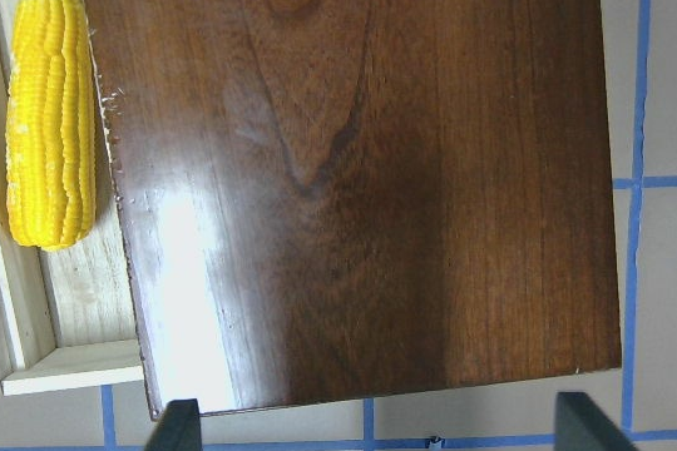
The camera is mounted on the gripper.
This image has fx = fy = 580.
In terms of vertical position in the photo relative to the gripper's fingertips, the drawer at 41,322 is further up.
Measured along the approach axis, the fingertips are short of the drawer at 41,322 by 9.1 inches.
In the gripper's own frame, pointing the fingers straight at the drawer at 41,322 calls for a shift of 8.2 inches left and 2.1 inches down.
